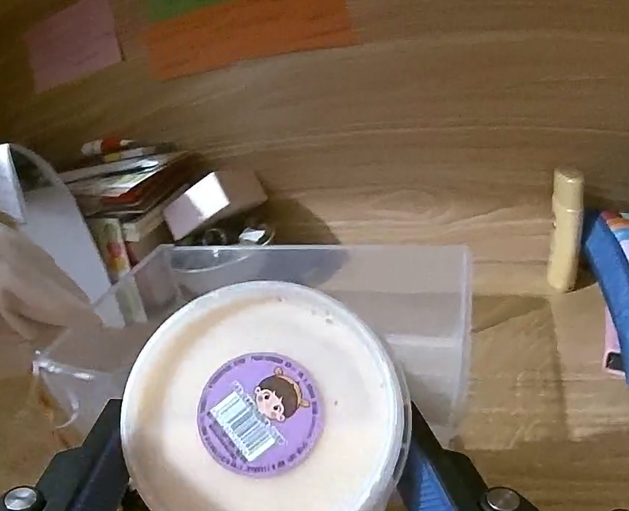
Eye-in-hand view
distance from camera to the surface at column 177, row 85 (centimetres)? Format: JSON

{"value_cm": 42.1}

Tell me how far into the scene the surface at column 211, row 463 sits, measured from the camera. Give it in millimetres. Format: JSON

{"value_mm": 90}

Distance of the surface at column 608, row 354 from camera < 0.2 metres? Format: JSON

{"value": false}

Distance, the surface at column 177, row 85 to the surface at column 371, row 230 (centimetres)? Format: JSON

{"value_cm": 24.3}

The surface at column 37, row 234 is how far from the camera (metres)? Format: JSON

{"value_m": 0.401}

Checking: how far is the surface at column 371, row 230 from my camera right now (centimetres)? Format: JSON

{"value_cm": 44.0}

